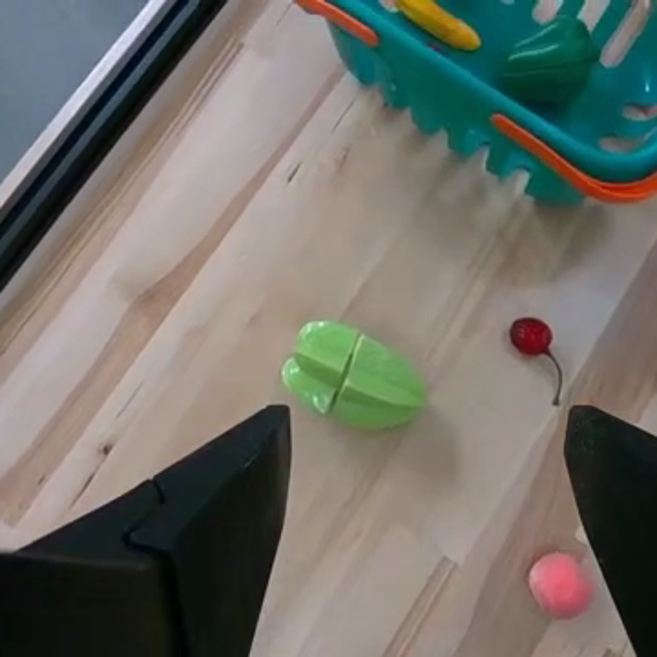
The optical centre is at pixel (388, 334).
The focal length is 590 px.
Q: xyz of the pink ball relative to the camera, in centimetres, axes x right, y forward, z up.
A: 9.1, 30.3, -13.3
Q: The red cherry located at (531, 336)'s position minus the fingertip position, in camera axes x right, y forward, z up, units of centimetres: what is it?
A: 7.3, 23.0, 1.7
